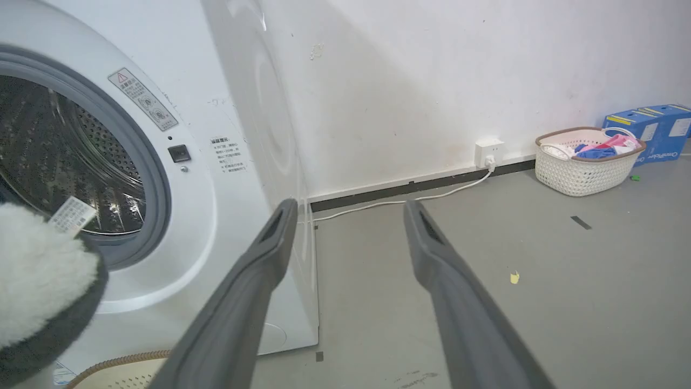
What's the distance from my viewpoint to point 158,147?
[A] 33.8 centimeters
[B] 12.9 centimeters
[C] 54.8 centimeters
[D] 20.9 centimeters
A
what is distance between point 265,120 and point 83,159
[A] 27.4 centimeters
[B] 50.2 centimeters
B
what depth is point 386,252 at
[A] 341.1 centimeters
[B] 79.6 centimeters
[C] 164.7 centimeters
B
